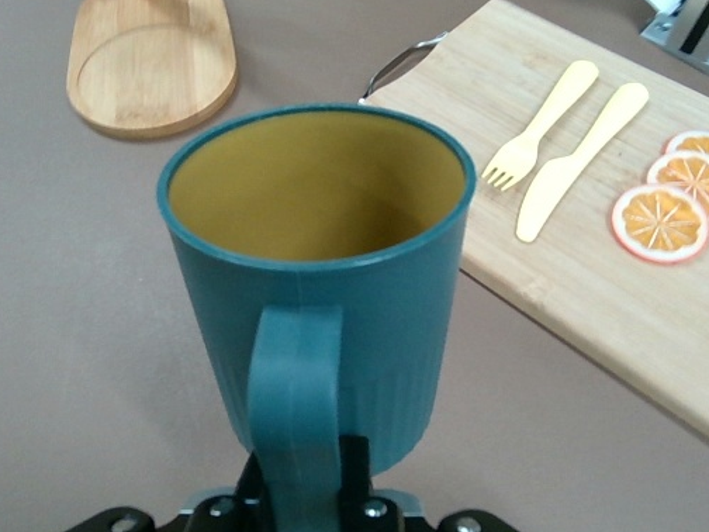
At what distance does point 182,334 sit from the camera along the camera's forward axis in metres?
0.328

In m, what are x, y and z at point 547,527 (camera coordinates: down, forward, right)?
(0.132, 0.271, 0.098)

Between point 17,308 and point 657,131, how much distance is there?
1.482 feet

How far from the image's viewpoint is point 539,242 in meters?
0.345

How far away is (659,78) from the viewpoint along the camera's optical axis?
426 mm

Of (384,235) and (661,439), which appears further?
(661,439)

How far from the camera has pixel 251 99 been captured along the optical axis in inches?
17.31

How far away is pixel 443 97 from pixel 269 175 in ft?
0.951

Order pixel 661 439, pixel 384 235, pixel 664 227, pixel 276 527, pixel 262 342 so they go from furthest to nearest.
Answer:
1. pixel 664 227
2. pixel 661 439
3. pixel 384 235
4. pixel 276 527
5. pixel 262 342

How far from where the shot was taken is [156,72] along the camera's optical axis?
1.453ft

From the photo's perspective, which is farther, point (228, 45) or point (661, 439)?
point (228, 45)

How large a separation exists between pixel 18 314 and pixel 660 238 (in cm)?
40.3

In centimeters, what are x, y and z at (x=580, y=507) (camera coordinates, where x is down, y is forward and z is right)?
(12.4, 27.7, 11.6)

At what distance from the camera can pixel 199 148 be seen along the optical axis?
0.474 feet

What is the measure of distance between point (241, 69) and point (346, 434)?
0.390 metres

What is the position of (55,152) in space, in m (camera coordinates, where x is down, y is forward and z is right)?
(-0.086, 0.410, -0.227)

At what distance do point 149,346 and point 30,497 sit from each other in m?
0.099

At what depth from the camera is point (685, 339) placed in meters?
0.310

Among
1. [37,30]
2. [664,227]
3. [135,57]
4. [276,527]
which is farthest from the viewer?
[37,30]

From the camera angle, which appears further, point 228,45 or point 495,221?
point 228,45

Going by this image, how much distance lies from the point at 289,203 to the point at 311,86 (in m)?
0.309

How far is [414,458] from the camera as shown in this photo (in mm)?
290

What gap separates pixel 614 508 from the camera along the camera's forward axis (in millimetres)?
276
